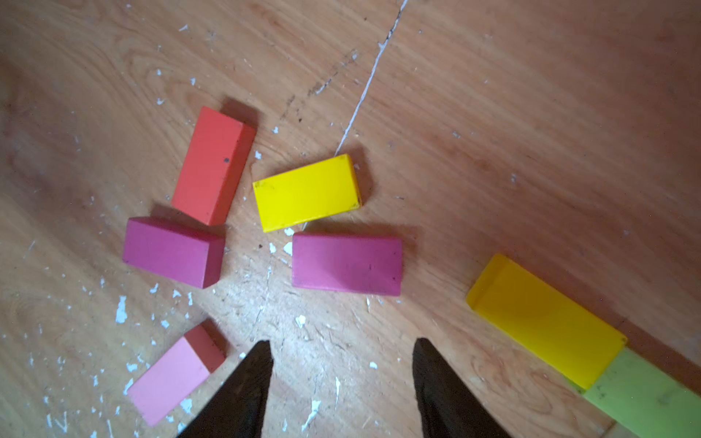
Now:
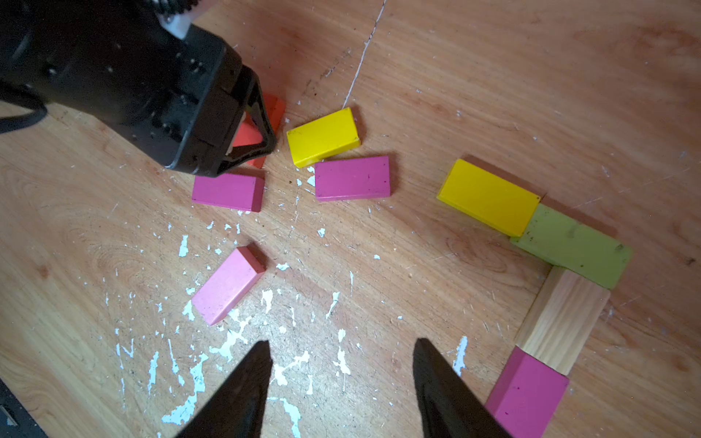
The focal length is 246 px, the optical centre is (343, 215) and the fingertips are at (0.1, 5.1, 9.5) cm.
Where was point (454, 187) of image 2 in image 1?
[495, 299]
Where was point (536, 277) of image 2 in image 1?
[591, 428]
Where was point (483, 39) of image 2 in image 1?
[570, 60]
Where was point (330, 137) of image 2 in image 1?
[316, 198]
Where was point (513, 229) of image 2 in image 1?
[577, 378]
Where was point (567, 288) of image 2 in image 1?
out of view
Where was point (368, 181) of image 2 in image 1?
[370, 274]
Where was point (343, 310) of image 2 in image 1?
[323, 424]
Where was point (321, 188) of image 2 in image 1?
[300, 272]
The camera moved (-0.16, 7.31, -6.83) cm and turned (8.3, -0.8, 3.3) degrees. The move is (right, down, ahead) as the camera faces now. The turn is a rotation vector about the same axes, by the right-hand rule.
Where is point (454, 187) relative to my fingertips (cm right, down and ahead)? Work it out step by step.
In image 1: (495, 299)
Lens distortion: small
With the camera's turn undone = (495, 299) rotated by (-8.3, 0.8, -3.3) degrees = (515, 332)
Shift in y = 332 - 187 = 145 px
Pixels from centre = 332 - 215 = 117 px
Depth = (focal length * move down - pixels from centre * move ahead) / shift = (246 * 7.31 - 117 * (-6.83)) / 145 = (1798.26 - (-799.11)) / 145 = 2597.37 / 145 = 17.9 cm
Right of the camera = (x - centre x) * depth / focal length = (454 - 343) * 17.9 / 246 = 8.1 cm
Down from the camera = (y - centre y) * depth / focal length = (187 - 215) * 17.9 / 246 = -2.0 cm
Offset = (right, down, depth) - fingertips = (8.1, -2.0, 17.9) - (0.1, 5.1, 9.5) = (8.0, -7.1, 8.4) cm
Would the fingertips close on that exact spot? no
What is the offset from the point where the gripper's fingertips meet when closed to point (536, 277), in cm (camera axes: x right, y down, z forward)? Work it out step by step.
In image 1: (591, 428)
Lens distortion: small
With the camera's turn undone = (591, 428) rotated by (-8.3, 0.8, -3.3) degrees = (652, 486)
Shift in y = 486 - 277 = 209 px
Pixels from centre = 486 - 215 = 271 px
Depth = (focal length * move down - pixels from centre * move ahead) / shift = (246 * 7.31 - 271 * (-6.83)) / 209 = (1798.26 - (-1850.93)) / 209 = 3649.19 / 209 = 17.5 cm
Right of the camera ≈ 13.7 cm
Down from the camera ≈ 4.2 cm
Offset = (right, down, depth) - fingertips = (13.7, 4.2, 17.5) - (0.1, 5.1, 9.5) = (13.6, -0.9, 8.0) cm
Would the fingertips close on that exact spot? no
